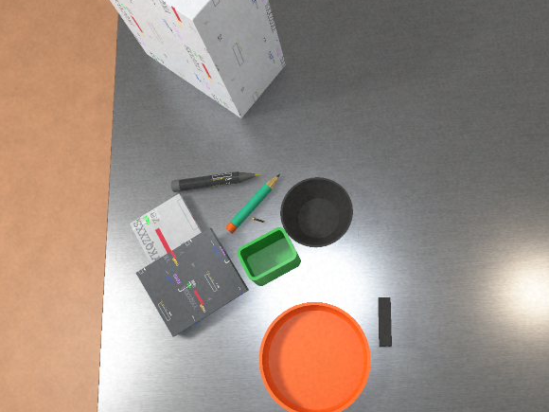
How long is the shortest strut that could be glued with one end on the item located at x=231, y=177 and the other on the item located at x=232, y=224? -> around 1.4 cm
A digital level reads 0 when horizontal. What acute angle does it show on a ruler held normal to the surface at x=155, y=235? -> around 90 degrees
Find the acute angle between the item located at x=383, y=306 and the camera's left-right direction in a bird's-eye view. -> around 88 degrees
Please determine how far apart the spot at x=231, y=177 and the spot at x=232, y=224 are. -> around 6.7 cm
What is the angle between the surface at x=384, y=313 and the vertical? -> around 90 degrees
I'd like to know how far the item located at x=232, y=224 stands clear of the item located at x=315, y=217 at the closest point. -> around 3.6 cm
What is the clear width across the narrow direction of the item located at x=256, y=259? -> around 4.0 cm
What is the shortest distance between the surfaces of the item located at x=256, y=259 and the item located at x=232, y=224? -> around 3.5 cm
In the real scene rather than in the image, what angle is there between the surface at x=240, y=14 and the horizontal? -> around 90 degrees
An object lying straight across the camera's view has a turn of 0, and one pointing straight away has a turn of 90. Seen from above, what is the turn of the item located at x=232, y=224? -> around 48 degrees
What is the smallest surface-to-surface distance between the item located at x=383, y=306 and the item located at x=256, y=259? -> around 11.2 cm
